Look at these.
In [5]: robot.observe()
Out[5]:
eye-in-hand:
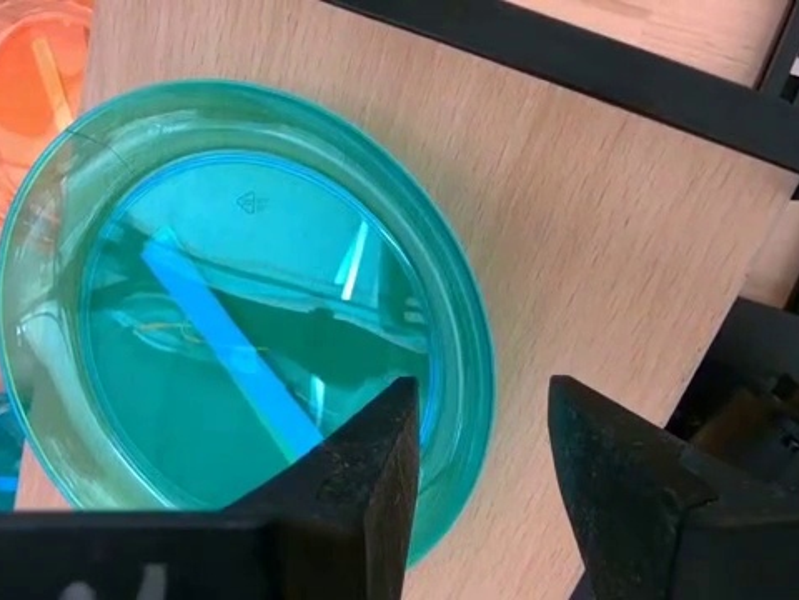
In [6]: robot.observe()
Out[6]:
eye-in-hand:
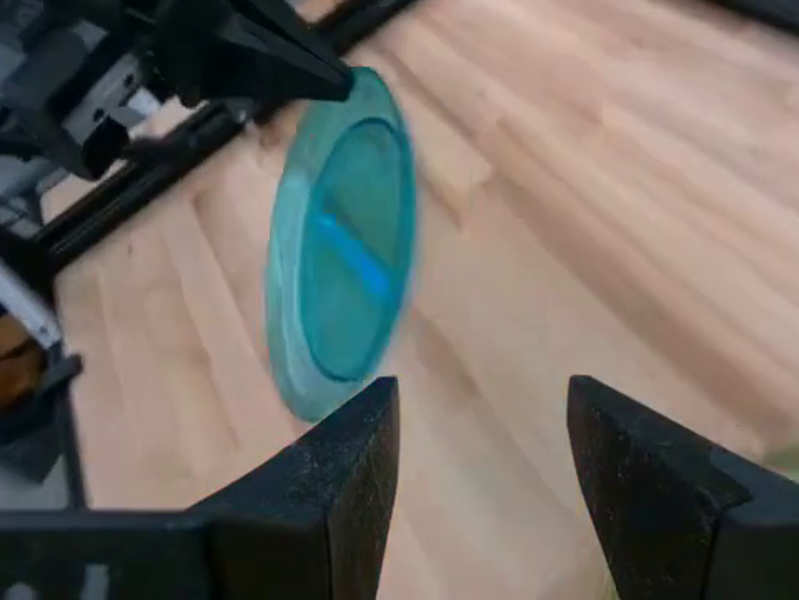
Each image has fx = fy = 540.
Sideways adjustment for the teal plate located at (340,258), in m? That's 0.056m to the left.
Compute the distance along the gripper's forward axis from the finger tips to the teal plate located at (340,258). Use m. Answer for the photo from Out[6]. The teal plate located at (340,258) is 0.145m ahead.
